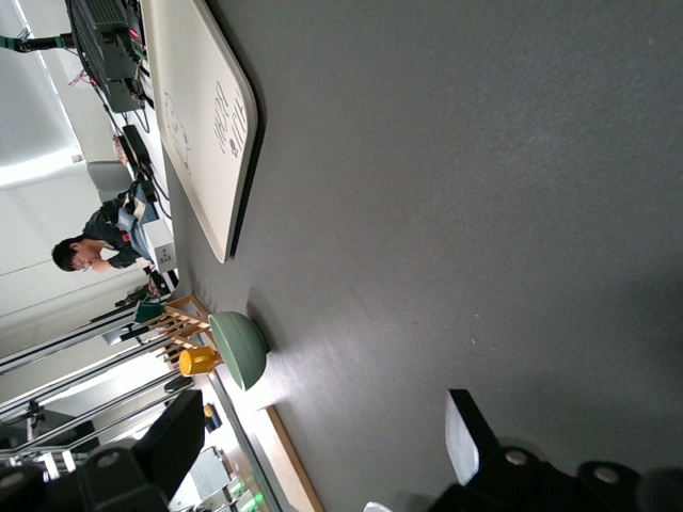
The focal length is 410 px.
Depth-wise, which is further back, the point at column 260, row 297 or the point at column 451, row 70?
The point at column 260, row 297

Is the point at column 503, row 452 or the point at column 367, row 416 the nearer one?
The point at column 503, row 452

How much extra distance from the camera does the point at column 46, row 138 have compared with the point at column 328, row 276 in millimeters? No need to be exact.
2673 millimetres

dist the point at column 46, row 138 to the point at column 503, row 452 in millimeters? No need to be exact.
3791 millimetres

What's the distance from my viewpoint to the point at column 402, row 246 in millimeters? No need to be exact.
238 millimetres

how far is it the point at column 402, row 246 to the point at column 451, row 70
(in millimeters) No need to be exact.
101 millimetres

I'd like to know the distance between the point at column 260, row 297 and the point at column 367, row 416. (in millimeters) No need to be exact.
241 millimetres

